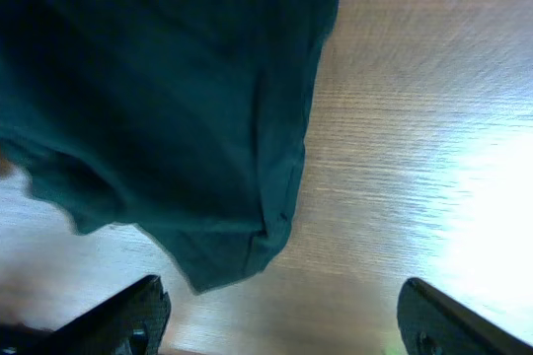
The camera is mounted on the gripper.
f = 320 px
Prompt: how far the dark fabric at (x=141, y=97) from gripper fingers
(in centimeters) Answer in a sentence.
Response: Distance from the claw tips to the dark fabric at (x=141, y=97) is estimated at 14.0 centimeters.

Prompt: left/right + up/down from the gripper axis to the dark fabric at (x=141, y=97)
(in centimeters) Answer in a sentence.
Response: To line the gripper up with the dark fabric at (x=141, y=97) in its own frame, it should move 8.0 centimeters to the left and 3.7 centimeters up.

